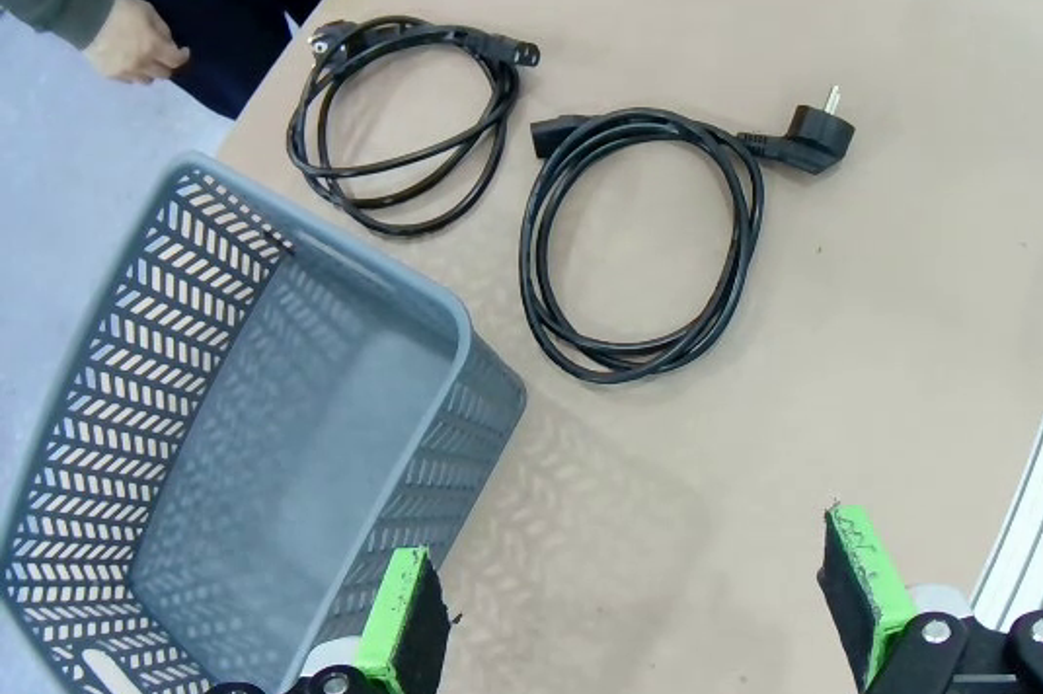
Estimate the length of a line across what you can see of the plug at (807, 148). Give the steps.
True size ≈ 3.5 cm
Opposite edges: (792, 118), (819, 172)
Size in pixels = √((819 − 792)² + (172 − 118)²) = 60 px
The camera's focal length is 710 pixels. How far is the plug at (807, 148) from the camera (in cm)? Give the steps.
Distance from the camera = focal length × true size / size in pixels = 710 × 3.5 / 60 = 41.4 cm
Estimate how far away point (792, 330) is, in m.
0.388
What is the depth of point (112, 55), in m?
0.579
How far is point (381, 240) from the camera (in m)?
0.436
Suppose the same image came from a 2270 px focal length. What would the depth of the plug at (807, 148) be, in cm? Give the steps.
Distance from the camera = focal length × true size / size in pixels = 2270 × 3.5 / 60 = 132.4 cm
